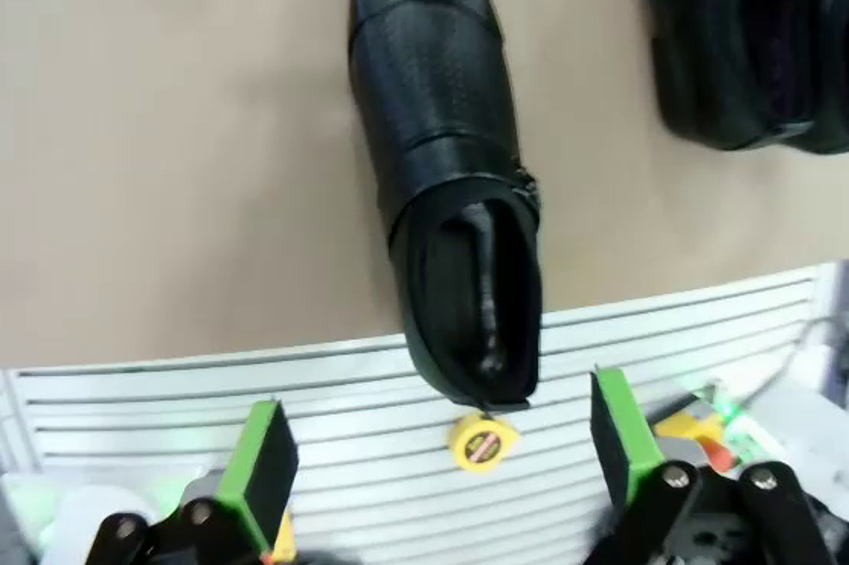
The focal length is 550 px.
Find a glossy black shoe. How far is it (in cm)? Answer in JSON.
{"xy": [430, 79], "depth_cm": 25.2}
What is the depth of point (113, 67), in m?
0.26
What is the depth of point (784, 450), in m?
0.55
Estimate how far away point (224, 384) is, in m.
0.46
